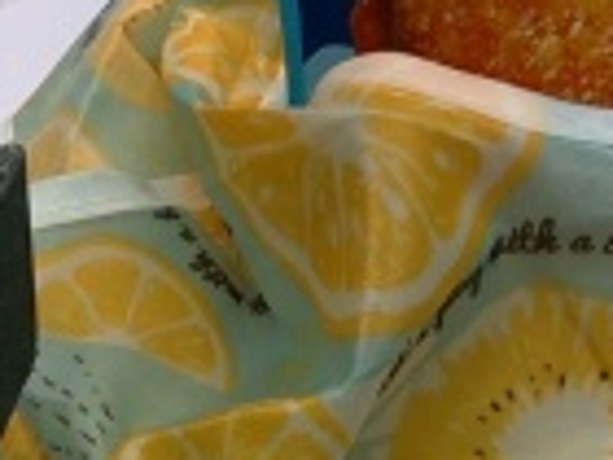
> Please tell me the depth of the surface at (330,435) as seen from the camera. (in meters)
about 0.136m
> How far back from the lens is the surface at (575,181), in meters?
about 0.135m
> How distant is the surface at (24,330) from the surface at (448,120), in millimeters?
about 64mm
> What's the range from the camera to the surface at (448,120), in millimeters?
about 131mm
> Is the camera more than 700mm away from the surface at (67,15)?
no
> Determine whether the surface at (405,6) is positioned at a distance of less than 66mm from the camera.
no
